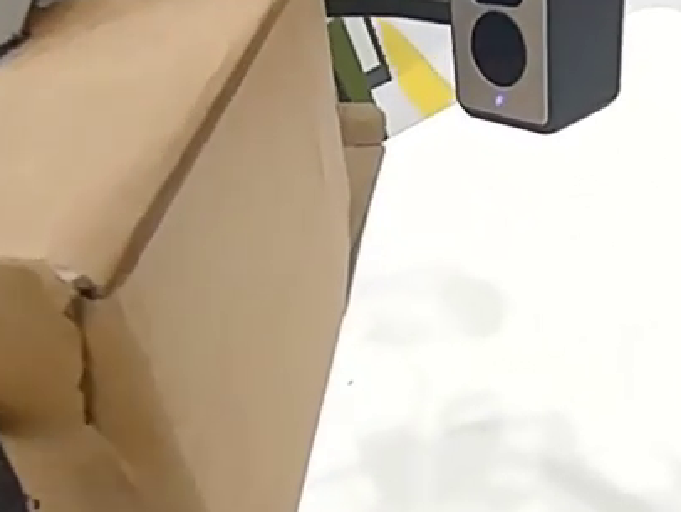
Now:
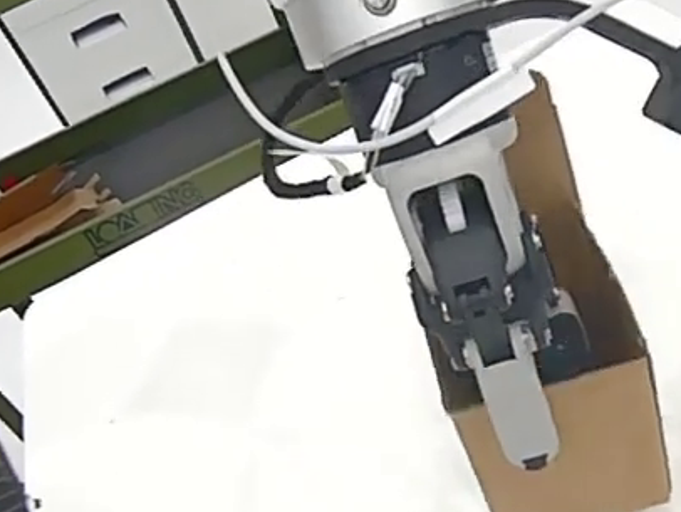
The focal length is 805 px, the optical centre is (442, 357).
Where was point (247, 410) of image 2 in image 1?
hidden
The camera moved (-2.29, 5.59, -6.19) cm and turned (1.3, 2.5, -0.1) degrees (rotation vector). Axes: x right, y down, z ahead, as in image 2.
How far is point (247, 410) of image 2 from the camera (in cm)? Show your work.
Same point in image 1: hidden, so can't triangulate
Estimated depth ~ 50.5 cm
